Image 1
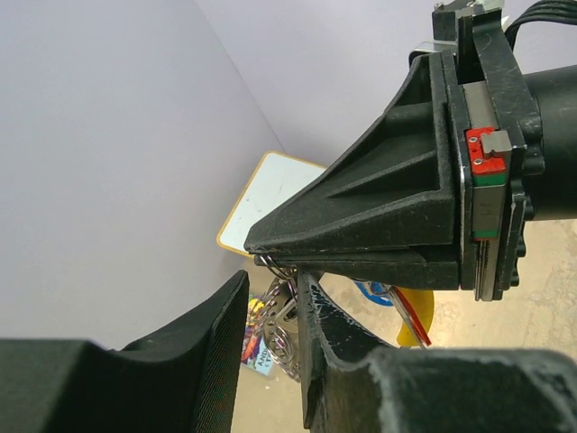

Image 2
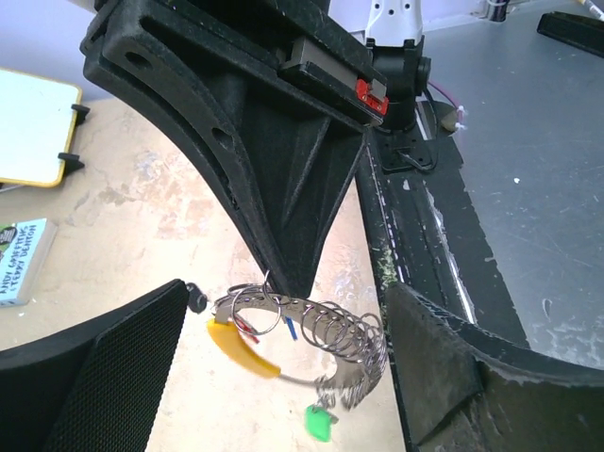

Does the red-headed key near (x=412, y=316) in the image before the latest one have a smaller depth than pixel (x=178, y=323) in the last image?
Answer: Nope.
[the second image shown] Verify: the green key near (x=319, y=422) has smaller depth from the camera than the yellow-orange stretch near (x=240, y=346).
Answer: Nope.
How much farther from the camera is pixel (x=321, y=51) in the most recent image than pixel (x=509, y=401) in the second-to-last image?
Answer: 9.3 centimeters.
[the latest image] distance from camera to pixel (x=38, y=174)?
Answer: 58.4 centimeters.
